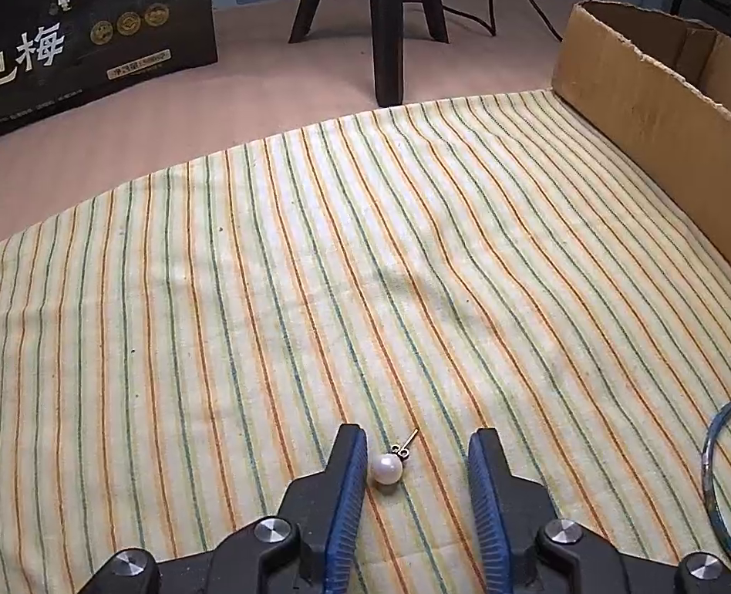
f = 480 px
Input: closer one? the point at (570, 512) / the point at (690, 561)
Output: The point at (690, 561).
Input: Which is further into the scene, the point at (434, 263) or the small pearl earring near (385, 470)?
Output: The point at (434, 263).
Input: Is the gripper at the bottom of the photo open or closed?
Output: It's open.
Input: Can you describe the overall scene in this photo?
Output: A small pearl earring lies on a cream cloth with orange, green and blue stripes, near two dark gripper fingers with blue inner pads. A brown cardboard box stands at the upper right, and a black box with Chinese writing is at the upper left. Dark legs of a stand or stool and some cables are visible at the back.
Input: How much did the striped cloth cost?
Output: The photo can't tell us that.
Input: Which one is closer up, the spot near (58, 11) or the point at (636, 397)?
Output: The point at (636, 397).
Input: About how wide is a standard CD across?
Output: About 12 centimetres.
